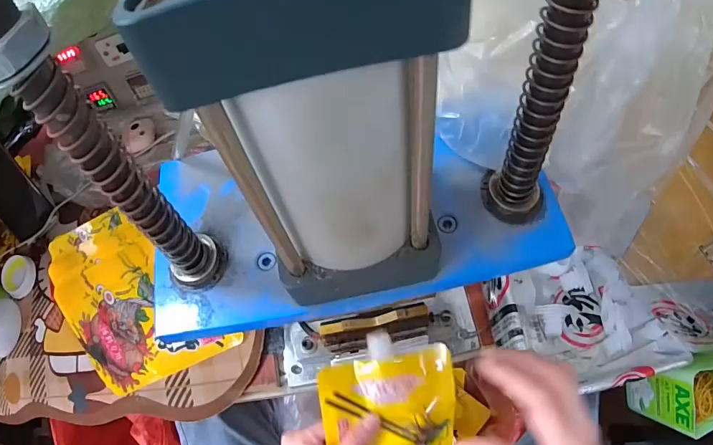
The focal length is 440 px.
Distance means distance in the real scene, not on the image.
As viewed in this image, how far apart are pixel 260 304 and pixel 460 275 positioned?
10.5 cm

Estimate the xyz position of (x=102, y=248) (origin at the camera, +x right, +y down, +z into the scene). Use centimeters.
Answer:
(-29.1, 3.0, 44.3)

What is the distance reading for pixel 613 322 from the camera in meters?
0.391

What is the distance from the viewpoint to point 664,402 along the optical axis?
0.400 meters

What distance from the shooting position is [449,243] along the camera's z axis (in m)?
0.229

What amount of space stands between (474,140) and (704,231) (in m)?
0.192

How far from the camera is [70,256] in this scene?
0.432 m

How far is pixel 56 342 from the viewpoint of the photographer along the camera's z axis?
1.524ft

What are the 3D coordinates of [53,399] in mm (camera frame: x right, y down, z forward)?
(-390, 229, 434)

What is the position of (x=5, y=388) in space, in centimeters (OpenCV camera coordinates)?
(-49.9, 23.7, 44.2)

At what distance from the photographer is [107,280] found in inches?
17.02

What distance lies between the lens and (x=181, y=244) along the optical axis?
0.208 metres

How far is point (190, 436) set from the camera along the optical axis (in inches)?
18.58

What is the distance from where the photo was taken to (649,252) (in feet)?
1.005
